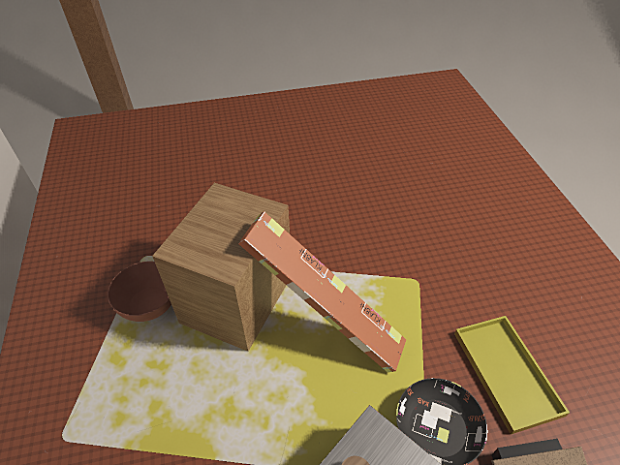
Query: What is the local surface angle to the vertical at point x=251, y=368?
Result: 90 degrees
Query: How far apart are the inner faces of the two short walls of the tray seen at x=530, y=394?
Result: 13.4 cm
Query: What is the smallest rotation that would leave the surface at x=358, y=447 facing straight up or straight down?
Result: 0 degrees
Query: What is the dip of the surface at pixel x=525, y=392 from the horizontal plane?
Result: 0 degrees
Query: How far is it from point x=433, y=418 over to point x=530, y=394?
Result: 12.9 cm
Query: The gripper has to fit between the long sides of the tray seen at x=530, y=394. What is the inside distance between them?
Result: 6.9 cm
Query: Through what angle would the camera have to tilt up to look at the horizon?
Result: 48 degrees
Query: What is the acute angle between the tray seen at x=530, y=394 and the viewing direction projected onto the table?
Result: 16 degrees
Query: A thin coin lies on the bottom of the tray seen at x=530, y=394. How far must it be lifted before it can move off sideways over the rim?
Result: 1.0 cm
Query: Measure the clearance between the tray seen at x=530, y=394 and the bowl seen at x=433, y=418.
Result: 3.2 cm
